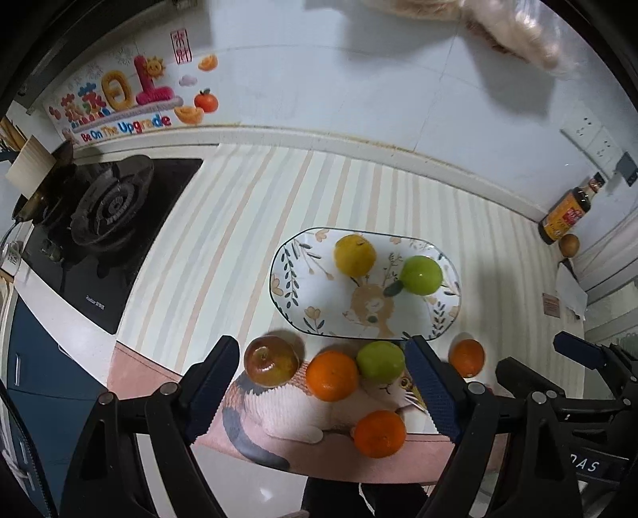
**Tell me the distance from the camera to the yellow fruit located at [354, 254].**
0.307 m

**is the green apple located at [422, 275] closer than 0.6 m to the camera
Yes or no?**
yes

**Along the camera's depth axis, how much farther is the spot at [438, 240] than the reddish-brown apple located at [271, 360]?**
0.143 m

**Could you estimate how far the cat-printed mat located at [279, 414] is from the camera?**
0.274 m

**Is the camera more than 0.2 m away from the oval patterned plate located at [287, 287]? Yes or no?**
yes

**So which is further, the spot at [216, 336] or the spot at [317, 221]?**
the spot at [317, 221]

